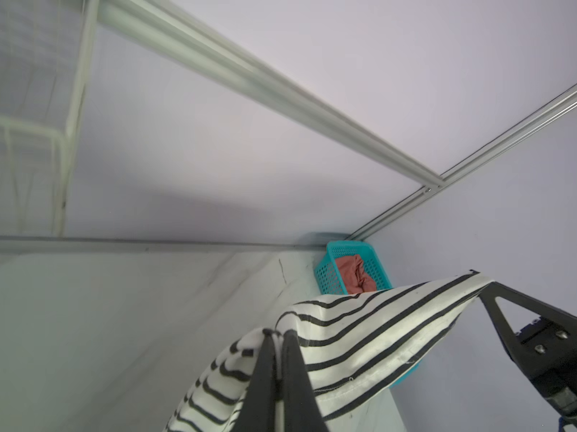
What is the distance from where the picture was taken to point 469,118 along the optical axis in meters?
0.51

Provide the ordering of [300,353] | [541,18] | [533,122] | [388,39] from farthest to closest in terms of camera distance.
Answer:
[533,122], [541,18], [388,39], [300,353]

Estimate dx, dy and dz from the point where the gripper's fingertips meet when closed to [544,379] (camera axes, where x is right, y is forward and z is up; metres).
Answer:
(0.226, 0.126, -0.083)

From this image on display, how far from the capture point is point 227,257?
589mm

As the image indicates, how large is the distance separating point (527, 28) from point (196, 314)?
69.3cm

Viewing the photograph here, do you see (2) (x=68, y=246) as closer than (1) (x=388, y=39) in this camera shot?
No

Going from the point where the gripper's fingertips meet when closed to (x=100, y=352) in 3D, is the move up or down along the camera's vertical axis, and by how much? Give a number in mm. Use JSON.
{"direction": "down", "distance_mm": 144}

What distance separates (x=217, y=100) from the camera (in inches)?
11.72

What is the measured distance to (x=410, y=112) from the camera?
1.412 feet

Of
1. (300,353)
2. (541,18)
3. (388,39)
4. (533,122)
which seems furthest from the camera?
(533,122)

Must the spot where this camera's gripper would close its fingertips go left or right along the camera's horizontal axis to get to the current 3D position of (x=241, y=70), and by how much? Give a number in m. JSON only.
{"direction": "left", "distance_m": 0.048}

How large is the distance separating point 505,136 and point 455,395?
63.9cm

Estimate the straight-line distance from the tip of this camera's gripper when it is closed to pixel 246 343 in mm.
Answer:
14

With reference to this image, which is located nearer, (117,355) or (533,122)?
(117,355)

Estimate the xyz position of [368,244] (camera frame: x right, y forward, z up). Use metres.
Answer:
(0.272, 0.850, -0.093)

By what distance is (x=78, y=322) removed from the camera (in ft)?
1.19

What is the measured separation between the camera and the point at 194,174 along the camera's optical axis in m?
0.39

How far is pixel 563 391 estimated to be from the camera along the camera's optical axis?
0.21 meters

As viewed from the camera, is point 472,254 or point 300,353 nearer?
point 300,353

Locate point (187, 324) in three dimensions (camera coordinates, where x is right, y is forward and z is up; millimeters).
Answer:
(-192, 459, -193)

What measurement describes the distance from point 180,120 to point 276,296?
456 millimetres

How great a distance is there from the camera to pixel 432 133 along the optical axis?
0.51 metres

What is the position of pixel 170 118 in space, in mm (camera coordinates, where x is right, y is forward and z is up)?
(-147, 298, 113)

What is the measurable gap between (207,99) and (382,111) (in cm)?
27.9

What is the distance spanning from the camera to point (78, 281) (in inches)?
15.21

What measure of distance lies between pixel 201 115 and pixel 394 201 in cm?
63.8

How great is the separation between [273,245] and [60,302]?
476 mm
